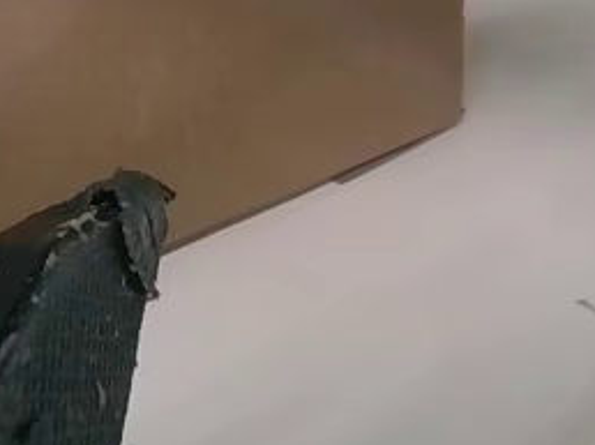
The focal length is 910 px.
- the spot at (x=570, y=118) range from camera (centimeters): 30.5
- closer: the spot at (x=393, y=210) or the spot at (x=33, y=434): spot at (x=33, y=434)
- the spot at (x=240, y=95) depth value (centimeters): 23.5
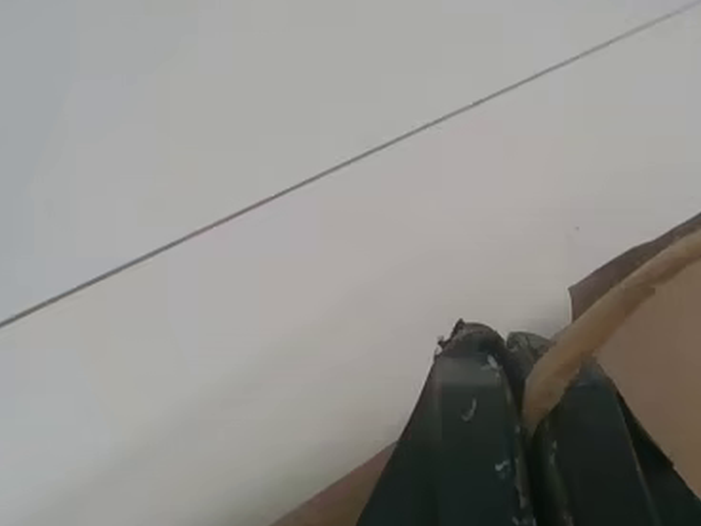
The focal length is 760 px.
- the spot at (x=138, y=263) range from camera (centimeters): 27.8
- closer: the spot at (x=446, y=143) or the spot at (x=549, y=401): spot at (x=549, y=401)
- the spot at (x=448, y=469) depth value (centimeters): 6.4
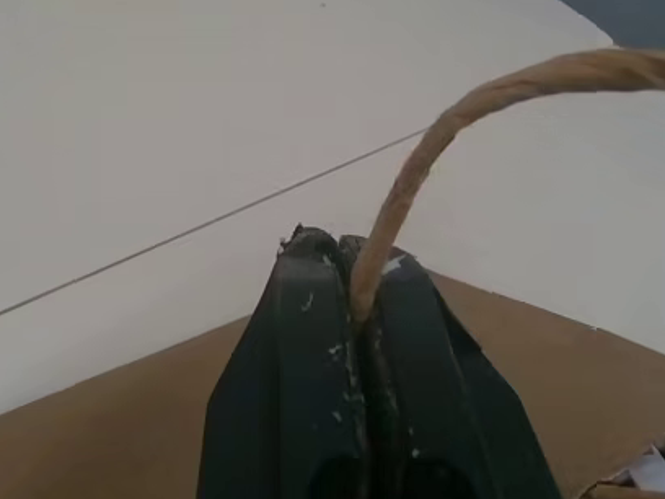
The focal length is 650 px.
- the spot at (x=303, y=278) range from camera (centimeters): 7.7
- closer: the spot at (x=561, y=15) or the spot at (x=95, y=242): spot at (x=95, y=242)
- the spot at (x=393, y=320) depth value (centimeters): 7.1
